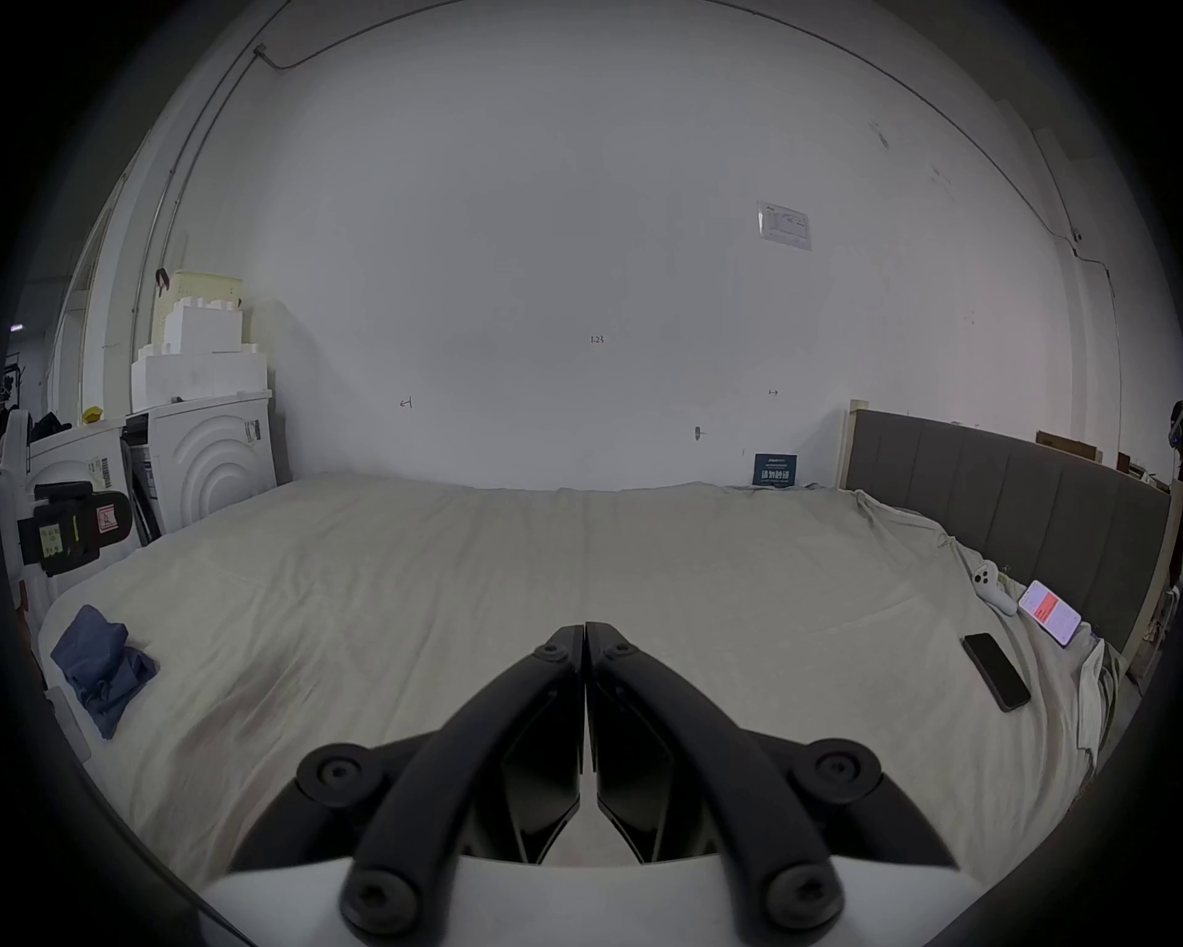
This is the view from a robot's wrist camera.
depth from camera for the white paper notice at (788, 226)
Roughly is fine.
approximately 93 centimeters

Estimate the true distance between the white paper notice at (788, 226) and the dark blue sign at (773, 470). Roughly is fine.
approximately 91 centimeters

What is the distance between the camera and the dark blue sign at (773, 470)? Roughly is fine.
approximately 114 centimeters

